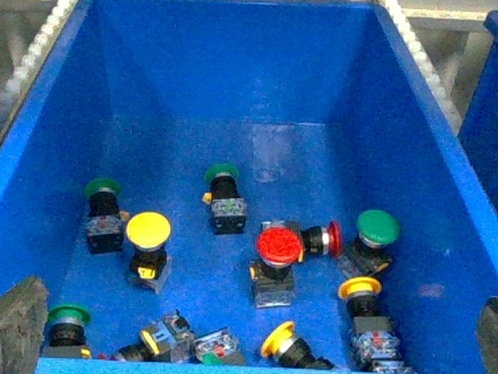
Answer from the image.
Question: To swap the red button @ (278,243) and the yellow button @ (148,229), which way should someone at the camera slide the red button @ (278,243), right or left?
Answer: left

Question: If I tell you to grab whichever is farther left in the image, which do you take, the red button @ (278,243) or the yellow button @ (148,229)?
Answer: the yellow button

